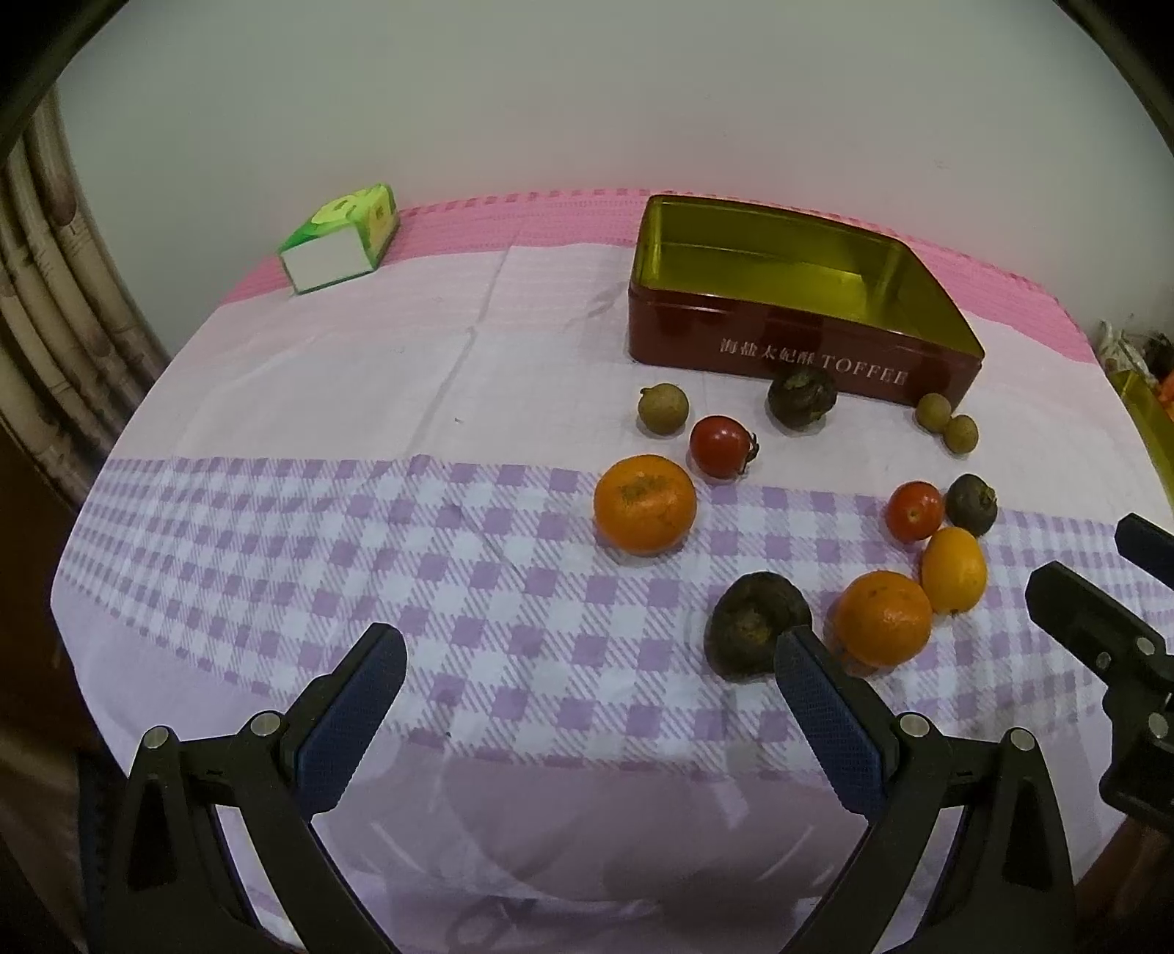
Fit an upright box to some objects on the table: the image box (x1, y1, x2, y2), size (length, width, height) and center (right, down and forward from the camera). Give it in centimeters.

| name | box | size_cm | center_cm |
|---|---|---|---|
| red cherry tomato | [690, 415, 759, 479] | [3.2, 2.0, 2.4] | [6.4, -1.2, 20.9] |

